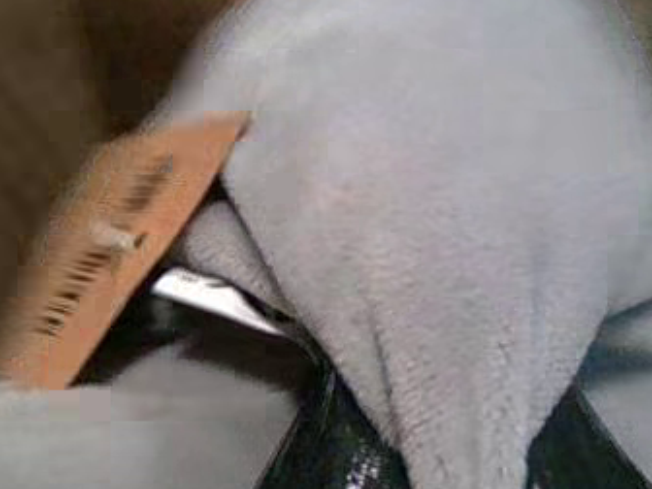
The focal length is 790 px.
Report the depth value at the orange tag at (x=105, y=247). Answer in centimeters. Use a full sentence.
Relative to the camera, the orange tag at (x=105, y=247) sits at a depth of 12.6 centimeters.
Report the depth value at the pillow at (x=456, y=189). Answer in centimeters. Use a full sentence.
Relative to the camera, the pillow at (x=456, y=189) sits at a depth of 8.5 centimeters.
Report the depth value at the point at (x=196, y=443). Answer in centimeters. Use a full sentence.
Relative to the camera, the point at (x=196, y=443) sits at a depth of 9.9 centimeters.
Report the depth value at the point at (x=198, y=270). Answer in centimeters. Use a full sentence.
Relative to the camera, the point at (x=198, y=270) sits at a depth of 11.1 centimeters.
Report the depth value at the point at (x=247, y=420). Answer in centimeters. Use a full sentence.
Relative to the camera, the point at (x=247, y=420) sits at a depth of 10.3 centimeters.
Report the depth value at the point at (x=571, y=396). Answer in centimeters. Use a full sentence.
Relative to the camera, the point at (x=571, y=396) sits at a depth of 7.2 centimeters.
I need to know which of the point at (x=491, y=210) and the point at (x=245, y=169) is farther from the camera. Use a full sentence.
Between the point at (x=491, y=210) and the point at (x=245, y=169), the one lying at greater depth is the point at (x=245, y=169).
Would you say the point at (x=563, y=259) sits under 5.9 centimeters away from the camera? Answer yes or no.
no
